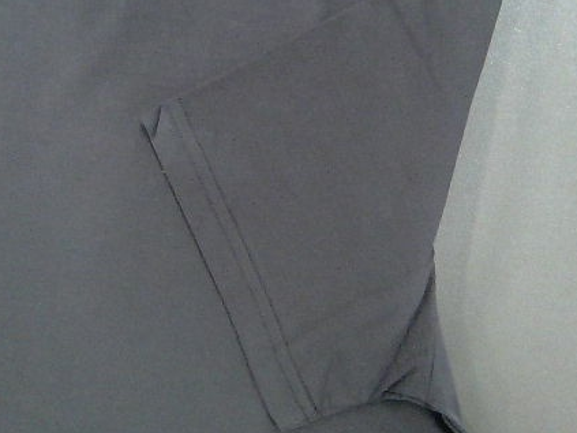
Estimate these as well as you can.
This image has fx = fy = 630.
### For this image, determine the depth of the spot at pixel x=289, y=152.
0.313 metres

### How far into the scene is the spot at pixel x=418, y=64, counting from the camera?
0.305 metres

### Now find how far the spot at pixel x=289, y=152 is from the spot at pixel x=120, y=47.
0.105 metres

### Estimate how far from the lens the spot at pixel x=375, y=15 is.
0.307 metres

